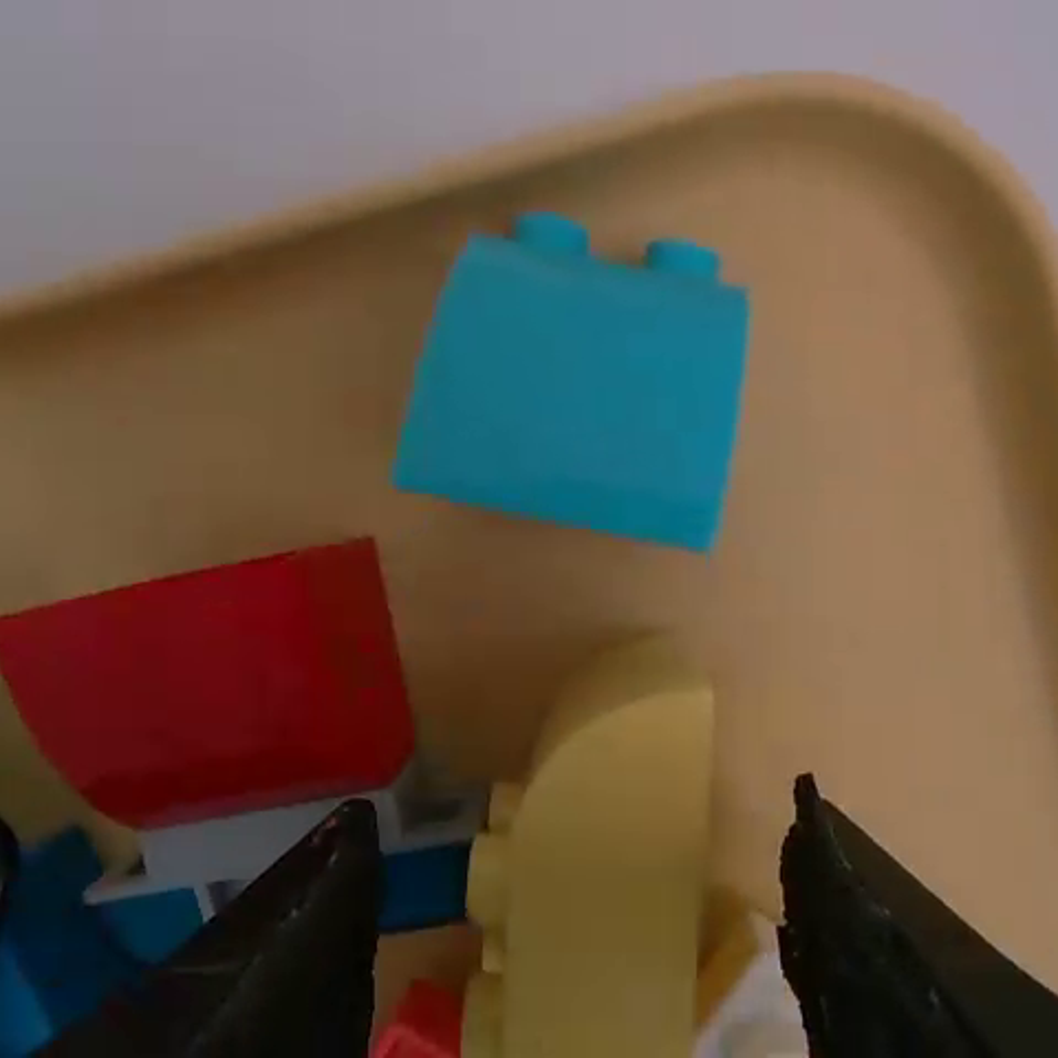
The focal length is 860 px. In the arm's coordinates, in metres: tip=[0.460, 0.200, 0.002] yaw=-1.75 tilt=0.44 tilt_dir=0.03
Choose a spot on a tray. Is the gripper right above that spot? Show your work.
Tray: at (997, 199)
Spot straight below the gripper: (578, 849)
Offset right in the image ≈ 0.051 m
Offset up in the image ≈ 0.074 m
Image right, in the arm's axes = (cos(yaw), sin(yaw)) = (cos(-1.75), sin(-1.75)) = (-0.178, -0.984)
Image up, in the arm's axes = (-sin(yaw), cos(yaw)) = (0.984, -0.178)
Move = offset right × image right + offset up × image up = 0.051 × (-0.178, -0.984) + 0.074 × (0.984, -0.178) = (0.064, -0.063) m
New position = tip + move = (0.460, 0.200) + (0.064, -0.063) = (0.524, 0.137) m
Distance to move = √(0.064² + (-0.063)²) = 0.090 m
Lined up (within 0.02 m)? 0.090 ≥ 0.02, so no
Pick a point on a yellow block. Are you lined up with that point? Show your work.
Yellow block: at (611, 904)
Spot straight below the gripper: (578, 849)
Offset right in the image ≈ 0.005 m
Offset up in the image ≈ -0.003 m
Image right, in the arm's axes = (cos(yaw), sin(yaw)) = (cos(-1.75), sin(-1.75)) = (-0.178, -0.984)
Image up, in the arm's axes = (-sin(yaw), cos(yaw)) = (0.984, -0.178)
Move = offset right × image right + offset up × image up = 0.005 × (-0.178, -0.984) + (-0.003) × (0.984, -0.178) = (-0.004, -0.004) m
New position = tip + move = (0.460, 0.200) + (-0.004, -0.004) = (0.456, 0.196) m
Distance to move = √((-0.004)² + (-0.004)²) = 0.006 m
Lined up (within 0.02 m)? 0.006 < 0.02, so yes
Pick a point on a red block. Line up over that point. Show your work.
Red block: at (214, 673)
Spot straight below the gripper: (578, 849)
Offset right in the image ≈ -0.038 m
Offset up in the image ≈ 0.021 m
Image right, in the arm's axes = (cos(yaw), sin(yaw)) = (cos(-1.75), sin(-1.75)) = (-0.178, -0.984)
Image up, in the arm's axes = (-sin(yaw), cos(yaw)) = (0.984, -0.178)
Move = offset right × image right + offset up × image up = -0.038 × (-0.178, -0.984) + 0.021 × (0.984, -0.178) = (0.027, 0.034) m
New position = tip + move = (0.460, 0.200) + (0.027, 0.034) = (0.487, 0.234) m
Distance to move = √(0.027² + 0.034²) = 0.043 m
Lined up before the move (within 0.02 m)? 0.043 ≥ 0.02, so no
